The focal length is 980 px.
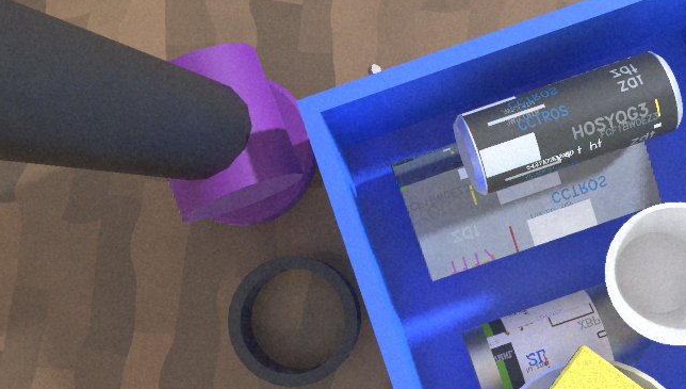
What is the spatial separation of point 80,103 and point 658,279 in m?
0.431

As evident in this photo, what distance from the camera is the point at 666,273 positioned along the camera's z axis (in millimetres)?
678

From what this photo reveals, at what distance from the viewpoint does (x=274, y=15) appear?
782 mm

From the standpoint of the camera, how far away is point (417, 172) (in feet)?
2.231

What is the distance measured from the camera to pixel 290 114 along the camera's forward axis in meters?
0.738

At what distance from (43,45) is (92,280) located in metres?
0.412

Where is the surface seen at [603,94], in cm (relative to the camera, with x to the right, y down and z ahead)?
(15.8, -6.1, 59.1)

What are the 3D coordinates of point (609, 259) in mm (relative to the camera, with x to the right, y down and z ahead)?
(167, 41, 611)

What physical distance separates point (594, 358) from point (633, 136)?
0.143 metres

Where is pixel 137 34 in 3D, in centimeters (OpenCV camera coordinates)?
(-16.4, -12.8, 78.9)

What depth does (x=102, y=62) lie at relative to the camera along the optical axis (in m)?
0.440

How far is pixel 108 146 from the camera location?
0.463m

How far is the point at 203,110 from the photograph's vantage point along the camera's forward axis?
21.77 inches

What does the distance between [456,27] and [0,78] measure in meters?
0.470

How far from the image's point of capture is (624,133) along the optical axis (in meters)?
0.596

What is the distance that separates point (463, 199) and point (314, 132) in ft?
0.388

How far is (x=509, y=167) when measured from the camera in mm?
594
